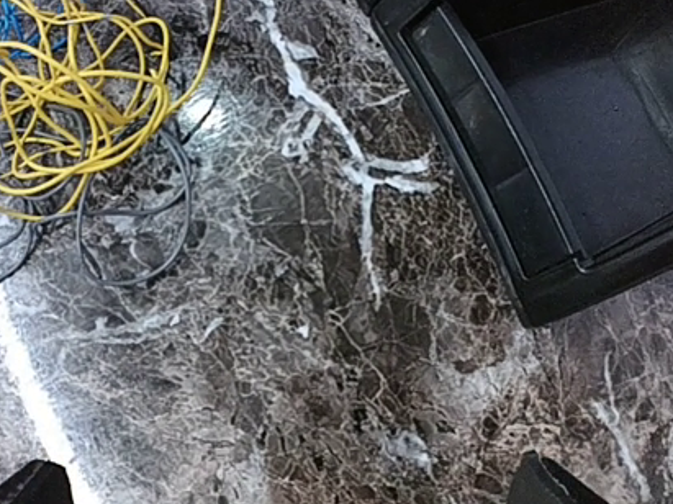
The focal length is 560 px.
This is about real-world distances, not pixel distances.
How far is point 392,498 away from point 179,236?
0.388ft

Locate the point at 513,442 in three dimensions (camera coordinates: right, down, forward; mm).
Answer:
(62, 67, 184)

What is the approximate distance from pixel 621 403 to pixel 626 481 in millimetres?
30

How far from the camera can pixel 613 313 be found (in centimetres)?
19.5

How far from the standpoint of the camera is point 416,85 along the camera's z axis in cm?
18.0

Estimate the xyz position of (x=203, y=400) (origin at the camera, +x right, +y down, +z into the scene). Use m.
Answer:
(-0.044, 0.051, 0.183)

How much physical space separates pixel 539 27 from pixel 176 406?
0.210 meters

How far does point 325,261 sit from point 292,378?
4.2 centimetres

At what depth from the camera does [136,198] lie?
0.649ft

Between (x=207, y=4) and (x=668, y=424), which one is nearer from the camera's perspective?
(x=668, y=424)

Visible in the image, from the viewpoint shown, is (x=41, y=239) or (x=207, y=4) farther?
(x=207, y=4)

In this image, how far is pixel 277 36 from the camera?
8.46 inches

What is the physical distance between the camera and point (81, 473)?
0.573ft

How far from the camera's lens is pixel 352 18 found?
218mm

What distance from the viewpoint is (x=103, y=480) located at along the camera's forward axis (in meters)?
0.175

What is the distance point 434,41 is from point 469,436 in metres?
0.133

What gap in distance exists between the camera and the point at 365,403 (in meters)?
0.185

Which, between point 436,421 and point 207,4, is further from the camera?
point 207,4

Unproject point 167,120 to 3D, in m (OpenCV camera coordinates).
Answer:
(-0.065, -0.051, 0.205)

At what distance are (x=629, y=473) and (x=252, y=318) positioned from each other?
15.2 centimetres

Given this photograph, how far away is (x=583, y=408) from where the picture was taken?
0.187 meters
